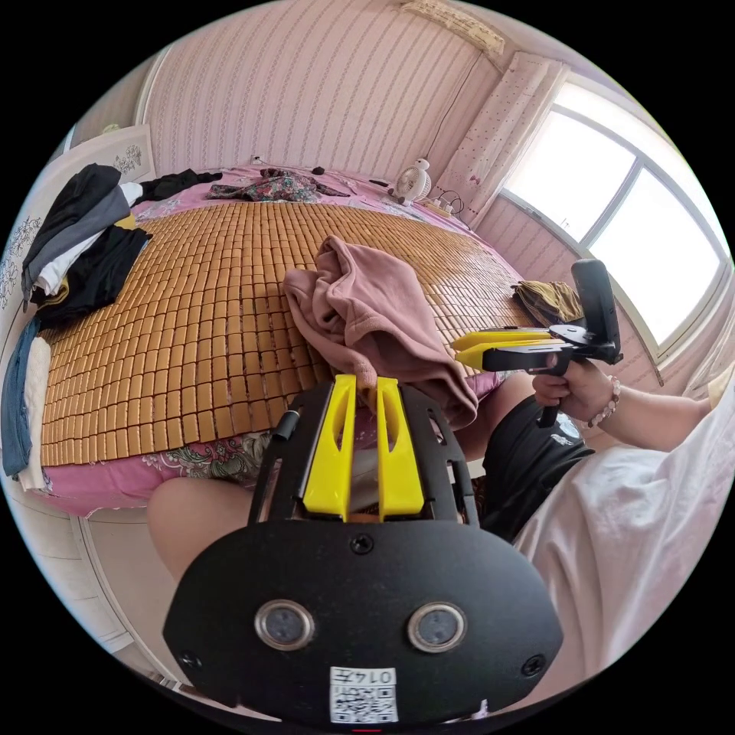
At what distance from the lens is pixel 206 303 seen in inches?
12.70

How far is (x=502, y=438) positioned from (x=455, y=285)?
0.49 metres

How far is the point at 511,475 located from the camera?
0.30 metres

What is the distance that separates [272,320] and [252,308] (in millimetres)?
51

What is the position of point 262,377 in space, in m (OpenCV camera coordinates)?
(-0.162, 0.005, 0.296)

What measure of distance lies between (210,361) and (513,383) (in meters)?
0.63

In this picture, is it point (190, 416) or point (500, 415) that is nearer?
point (190, 416)

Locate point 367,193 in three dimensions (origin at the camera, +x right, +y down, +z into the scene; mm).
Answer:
(-20, -1118, 1054)

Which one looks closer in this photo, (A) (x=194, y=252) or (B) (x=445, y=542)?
(B) (x=445, y=542)

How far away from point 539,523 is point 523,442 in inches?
6.26

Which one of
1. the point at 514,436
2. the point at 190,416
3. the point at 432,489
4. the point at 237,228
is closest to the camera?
the point at 432,489

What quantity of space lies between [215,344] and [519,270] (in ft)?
7.24

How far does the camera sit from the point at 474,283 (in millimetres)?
698

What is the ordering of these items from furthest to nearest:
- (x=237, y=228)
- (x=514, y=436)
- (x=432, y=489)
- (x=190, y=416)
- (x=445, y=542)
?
(x=237, y=228) > (x=514, y=436) > (x=190, y=416) > (x=432, y=489) > (x=445, y=542)

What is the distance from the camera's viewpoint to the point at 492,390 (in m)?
0.49

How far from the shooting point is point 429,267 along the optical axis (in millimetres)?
647

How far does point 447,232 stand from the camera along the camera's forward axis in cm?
99.9

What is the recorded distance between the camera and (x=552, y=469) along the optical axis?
0.25 m

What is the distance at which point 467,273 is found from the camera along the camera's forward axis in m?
0.74

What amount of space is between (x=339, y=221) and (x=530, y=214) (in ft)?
5.95

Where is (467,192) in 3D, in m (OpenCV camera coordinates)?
(0.896, -1.686, 1.449)

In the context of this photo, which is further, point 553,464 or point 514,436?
point 514,436

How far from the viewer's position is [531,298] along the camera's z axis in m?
0.68
